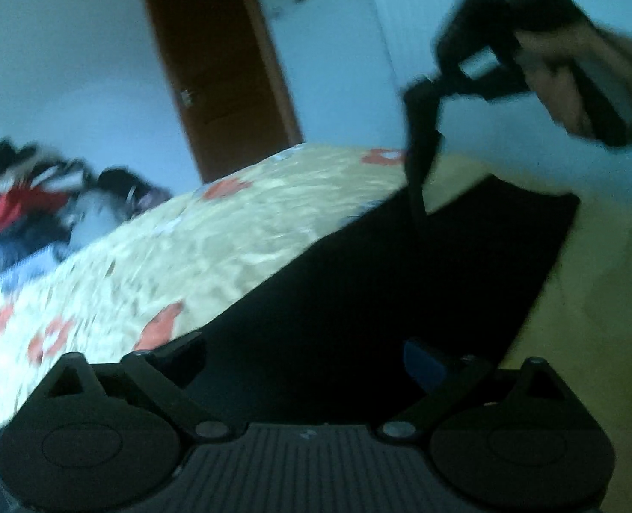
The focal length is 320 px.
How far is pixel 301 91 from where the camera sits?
52.17 inches

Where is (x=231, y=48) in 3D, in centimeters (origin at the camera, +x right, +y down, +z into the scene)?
(-66.4, -168.7, 209.9)

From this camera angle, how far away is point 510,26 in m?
0.156

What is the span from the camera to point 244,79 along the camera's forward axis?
225.4 cm

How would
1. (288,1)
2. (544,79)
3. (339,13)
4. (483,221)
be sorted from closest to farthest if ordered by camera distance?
(544,79) → (483,221) → (339,13) → (288,1)

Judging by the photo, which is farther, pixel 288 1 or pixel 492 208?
pixel 288 1

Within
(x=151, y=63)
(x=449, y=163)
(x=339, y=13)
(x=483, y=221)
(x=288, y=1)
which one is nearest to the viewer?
(x=483, y=221)

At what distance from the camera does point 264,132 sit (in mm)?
2480

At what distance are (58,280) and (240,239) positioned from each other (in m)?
0.436

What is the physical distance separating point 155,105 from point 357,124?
178.6 cm

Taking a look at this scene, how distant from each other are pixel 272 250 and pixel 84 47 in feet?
8.601

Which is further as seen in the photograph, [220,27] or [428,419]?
[220,27]

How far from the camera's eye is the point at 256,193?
524mm

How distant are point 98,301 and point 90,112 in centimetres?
226.8

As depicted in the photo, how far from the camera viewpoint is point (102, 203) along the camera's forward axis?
5.439 feet

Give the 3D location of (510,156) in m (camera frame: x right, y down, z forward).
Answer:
(0.461, -0.237, 0.623)

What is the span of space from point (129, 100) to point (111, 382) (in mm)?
2574

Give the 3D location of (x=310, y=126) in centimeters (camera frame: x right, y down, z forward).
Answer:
(-2.1, -61.2, 140.9)

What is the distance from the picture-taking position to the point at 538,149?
54.7 cm

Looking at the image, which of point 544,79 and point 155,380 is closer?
point 155,380

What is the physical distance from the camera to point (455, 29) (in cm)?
17.7

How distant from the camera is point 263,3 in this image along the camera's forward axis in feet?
3.860

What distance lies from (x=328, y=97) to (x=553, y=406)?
1.315m
